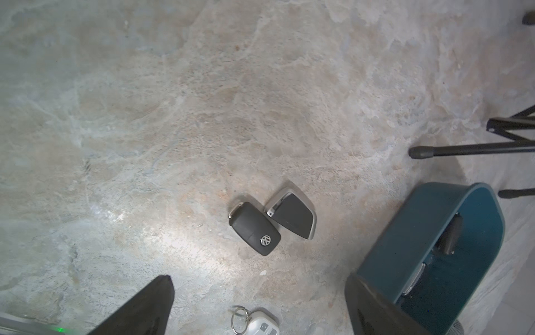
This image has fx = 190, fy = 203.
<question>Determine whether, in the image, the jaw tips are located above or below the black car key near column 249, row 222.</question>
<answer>below</answer>
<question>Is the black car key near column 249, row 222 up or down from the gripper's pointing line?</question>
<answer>down</answer>
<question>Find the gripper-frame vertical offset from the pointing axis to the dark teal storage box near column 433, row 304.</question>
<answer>down by 9.1 inches</answer>
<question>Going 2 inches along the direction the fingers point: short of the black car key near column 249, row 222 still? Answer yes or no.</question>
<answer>yes</answer>
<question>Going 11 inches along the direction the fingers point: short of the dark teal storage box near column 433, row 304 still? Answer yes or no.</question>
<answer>no</answer>
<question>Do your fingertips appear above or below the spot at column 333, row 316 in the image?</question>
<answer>above</answer>
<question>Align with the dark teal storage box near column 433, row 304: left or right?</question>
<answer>right</answer>
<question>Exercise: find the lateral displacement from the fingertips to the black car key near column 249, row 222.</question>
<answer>left by 0.4 inches</answer>
